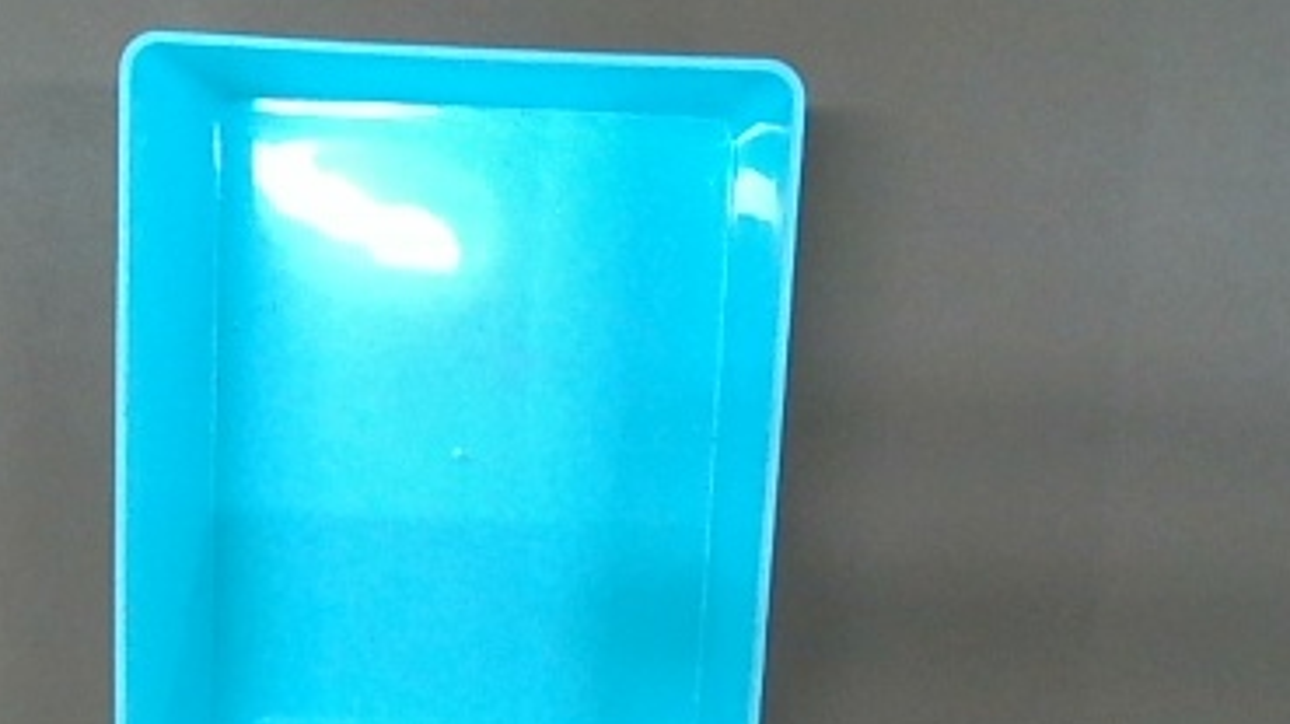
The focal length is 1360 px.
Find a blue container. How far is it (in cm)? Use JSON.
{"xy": [456, 477], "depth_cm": 59.5}
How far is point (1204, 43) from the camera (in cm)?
56.9
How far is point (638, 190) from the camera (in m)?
0.577
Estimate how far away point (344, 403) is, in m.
0.590
